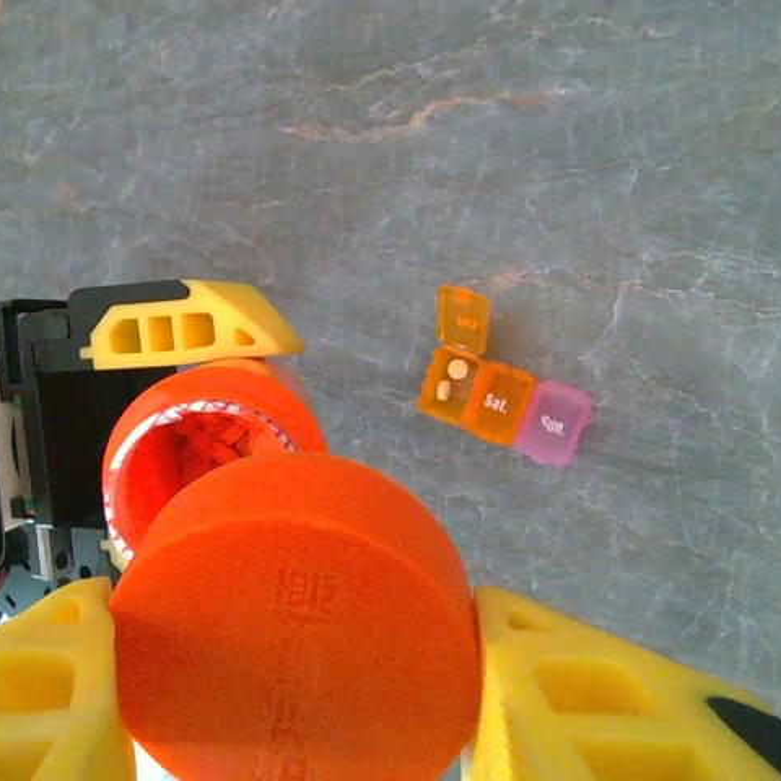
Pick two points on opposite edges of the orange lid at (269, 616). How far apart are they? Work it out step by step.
Physical size ≈ 4.4 cm
Edge pixels: (114, 616), (474, 616)
Size in pixels = 474 - 114 = 360 px
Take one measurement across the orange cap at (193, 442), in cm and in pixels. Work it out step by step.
Physical size ≈ 4.5 cm
Edge pixels: (103, 492), (291, 388)
Size in pixels = sqrt((291 - 103)^2 + (492 - 388)^2) = 215 px
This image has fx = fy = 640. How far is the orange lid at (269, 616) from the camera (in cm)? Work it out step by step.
Distance = focal length * physical size / size in pixels = 640 * 4.4 / 360 = 7.8 cm
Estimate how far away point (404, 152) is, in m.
0.386
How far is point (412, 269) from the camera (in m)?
0.383
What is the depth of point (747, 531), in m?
0.297
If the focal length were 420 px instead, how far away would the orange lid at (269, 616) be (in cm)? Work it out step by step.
Distance = focal length * physical size / size in pixels = 420 * 4.4 / 360 = 5.1 cm
